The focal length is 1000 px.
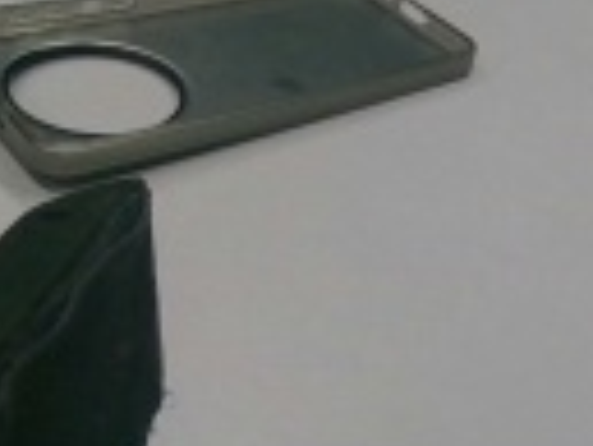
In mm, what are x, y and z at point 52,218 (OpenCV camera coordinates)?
(-21, 0, 89)

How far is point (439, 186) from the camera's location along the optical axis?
29.7 centimetres

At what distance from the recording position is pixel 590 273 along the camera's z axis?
273 mm

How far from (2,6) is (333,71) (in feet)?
0.355

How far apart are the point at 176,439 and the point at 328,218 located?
0.281 feet

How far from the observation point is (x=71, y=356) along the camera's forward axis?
77 mm

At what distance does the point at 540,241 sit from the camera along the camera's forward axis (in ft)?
0.924

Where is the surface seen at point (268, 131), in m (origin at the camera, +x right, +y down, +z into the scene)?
(-0.007, -0.028, 0.306)

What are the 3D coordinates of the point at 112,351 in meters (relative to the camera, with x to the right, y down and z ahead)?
(-0.015, 0.010, 0.084)

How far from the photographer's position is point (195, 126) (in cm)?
29.0

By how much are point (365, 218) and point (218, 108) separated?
0.207ft

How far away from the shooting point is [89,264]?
0.268 ft

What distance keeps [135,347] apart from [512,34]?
319mm

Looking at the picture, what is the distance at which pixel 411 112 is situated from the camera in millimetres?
328

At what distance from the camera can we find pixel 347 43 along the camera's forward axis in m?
0.355

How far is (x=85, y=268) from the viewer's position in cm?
8.1
